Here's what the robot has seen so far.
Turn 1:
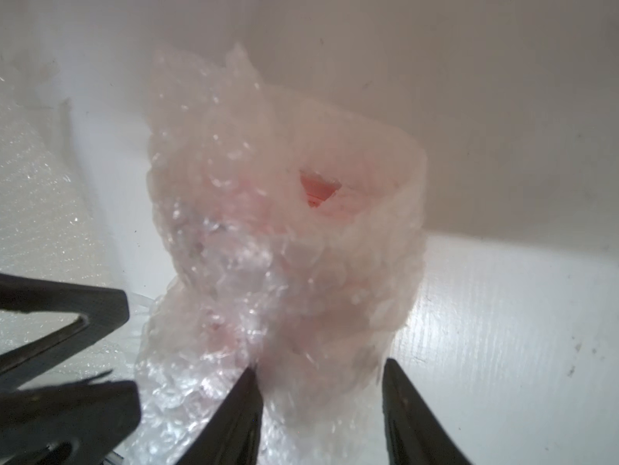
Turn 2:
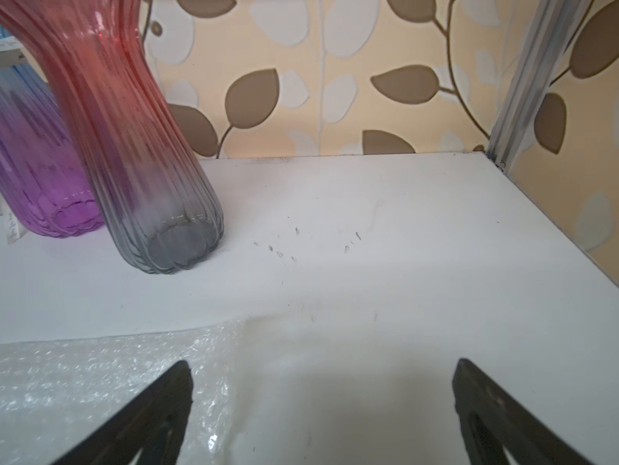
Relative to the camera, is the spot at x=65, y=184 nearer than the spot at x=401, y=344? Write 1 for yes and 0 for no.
0

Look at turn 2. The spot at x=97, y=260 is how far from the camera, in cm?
28.5

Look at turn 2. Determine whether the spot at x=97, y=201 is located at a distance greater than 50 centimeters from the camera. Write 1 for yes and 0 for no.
0

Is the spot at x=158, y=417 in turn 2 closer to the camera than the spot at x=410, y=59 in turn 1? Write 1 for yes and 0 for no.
1

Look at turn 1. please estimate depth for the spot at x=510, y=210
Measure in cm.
12.0

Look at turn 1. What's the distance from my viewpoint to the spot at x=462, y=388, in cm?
14.7

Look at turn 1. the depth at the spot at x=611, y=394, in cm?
12.0

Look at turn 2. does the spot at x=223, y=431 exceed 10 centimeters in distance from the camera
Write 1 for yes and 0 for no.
1

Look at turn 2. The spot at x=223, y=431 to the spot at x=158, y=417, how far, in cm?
10.4

